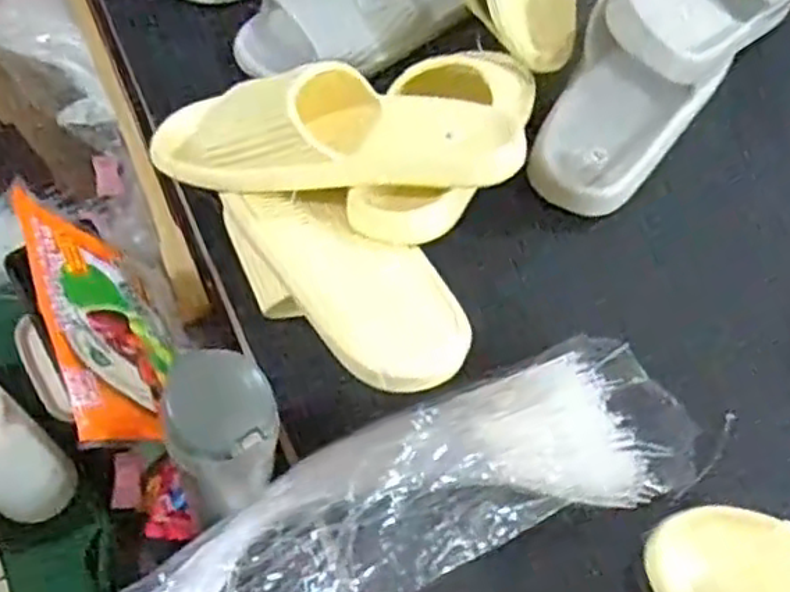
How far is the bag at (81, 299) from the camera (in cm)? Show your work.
Edge pixels: (18, 183), (99, 446)
Physical span ≈ 18.4 cm
Apparent span = sqrt((99 - 18)^2 + (446 - 183)^2) = 275 px
Focal length ≈ 850 px
Distance = focal length * physical span / apparent span = 850 * 18.4 / 275 = 56.9 cm
